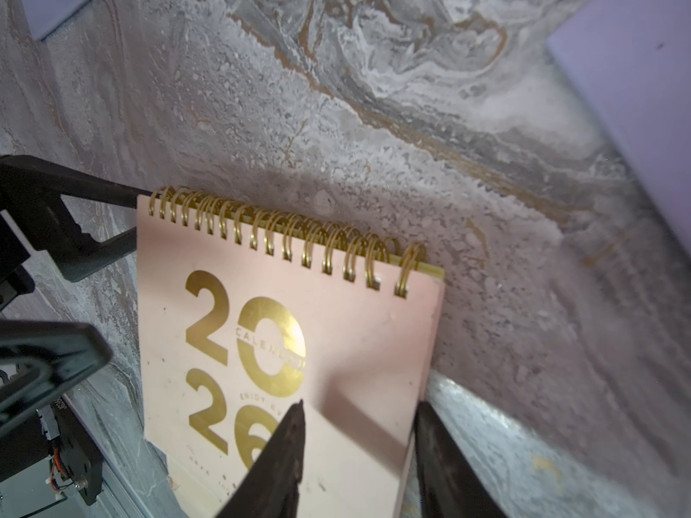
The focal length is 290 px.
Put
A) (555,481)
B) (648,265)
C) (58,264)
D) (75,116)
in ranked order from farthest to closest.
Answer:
(75,116)
(58,264)
(555,481)
(648,265)

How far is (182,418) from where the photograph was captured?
151 mm

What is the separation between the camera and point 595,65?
72 millimetres

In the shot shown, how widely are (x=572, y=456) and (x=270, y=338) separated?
109 millimetres

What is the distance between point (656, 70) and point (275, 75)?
12.6 centimetres

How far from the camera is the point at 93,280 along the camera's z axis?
0.254 meters

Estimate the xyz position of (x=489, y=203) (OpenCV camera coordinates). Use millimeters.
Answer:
(47, -17, 93)

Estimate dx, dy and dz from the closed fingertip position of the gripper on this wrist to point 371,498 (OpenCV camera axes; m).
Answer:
(0.005, 0.027, 0.003)

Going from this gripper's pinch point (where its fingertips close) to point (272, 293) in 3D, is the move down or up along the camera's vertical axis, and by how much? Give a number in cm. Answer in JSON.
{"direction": "up", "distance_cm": 3.7}

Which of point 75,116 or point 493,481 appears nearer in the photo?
point 493,481

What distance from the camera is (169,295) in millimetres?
143

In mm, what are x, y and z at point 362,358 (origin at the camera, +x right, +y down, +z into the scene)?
(6, 30, 93)

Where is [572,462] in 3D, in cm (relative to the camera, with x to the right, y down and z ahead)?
(7.4, 6.2, 9.2)

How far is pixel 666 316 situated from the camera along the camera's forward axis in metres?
0.075

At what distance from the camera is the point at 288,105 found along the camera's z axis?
0.126 metres

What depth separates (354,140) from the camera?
113 mm

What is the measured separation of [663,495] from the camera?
82mm

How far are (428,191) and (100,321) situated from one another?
0.977 ft

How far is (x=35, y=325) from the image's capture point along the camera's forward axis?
84 millimetres

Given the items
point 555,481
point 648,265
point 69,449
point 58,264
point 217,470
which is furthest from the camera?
point 69,449

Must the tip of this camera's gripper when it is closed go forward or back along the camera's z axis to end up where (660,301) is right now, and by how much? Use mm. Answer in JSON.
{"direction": "back", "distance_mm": 21}

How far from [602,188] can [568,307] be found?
0.033 metres

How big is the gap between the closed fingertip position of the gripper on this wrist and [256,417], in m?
0.050

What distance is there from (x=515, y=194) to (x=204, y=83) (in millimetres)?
154

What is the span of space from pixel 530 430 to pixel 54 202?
24.2 cm

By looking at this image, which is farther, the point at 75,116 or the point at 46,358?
the point at 75,116

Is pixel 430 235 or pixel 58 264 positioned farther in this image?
pixel 58 264
